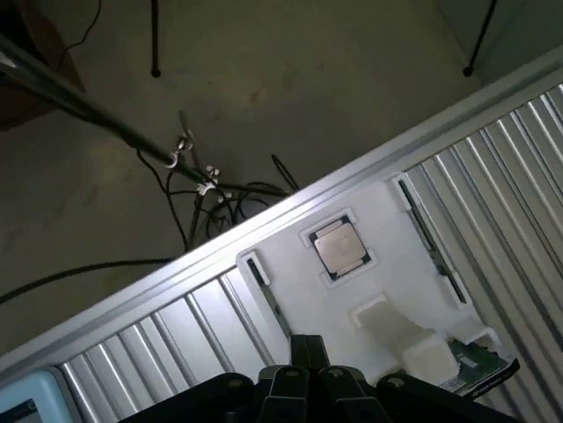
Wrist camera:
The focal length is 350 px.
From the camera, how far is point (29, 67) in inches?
8.5 inches
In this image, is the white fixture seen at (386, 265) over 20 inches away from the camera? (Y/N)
N
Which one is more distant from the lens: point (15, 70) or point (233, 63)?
point (233, 63)
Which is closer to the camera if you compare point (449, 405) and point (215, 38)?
point (449, 405)
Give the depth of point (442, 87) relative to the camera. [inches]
49.5 inches
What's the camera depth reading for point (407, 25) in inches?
50.4 inches
